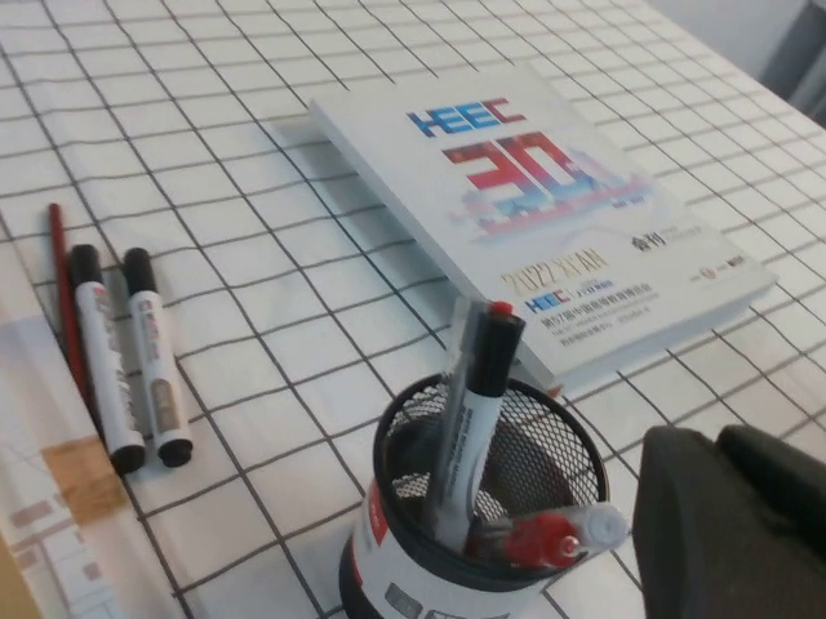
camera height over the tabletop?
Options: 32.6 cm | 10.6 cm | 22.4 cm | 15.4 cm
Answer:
32.6 cm
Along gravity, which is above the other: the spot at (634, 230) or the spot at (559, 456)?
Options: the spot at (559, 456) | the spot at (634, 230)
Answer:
the spot at (559, 456)
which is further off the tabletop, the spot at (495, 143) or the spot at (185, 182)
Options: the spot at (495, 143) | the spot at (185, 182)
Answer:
the spot at (495, 143)
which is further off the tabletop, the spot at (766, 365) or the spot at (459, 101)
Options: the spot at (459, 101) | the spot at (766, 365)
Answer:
the spot at (459, 101)
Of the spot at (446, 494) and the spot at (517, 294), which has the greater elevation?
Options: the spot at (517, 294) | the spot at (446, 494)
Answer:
the spot at (446, 494)
